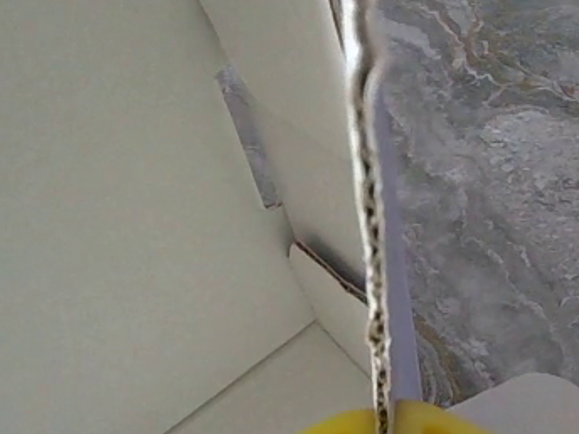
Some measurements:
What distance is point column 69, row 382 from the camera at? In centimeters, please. 15.2
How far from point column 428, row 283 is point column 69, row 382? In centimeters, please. 9.7
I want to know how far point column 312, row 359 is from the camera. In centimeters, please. 17.9
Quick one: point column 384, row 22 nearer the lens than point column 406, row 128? No
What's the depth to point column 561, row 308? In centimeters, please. 17.3
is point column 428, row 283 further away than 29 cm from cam No
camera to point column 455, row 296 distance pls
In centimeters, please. 18.4
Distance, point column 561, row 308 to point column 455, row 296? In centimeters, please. 2.9
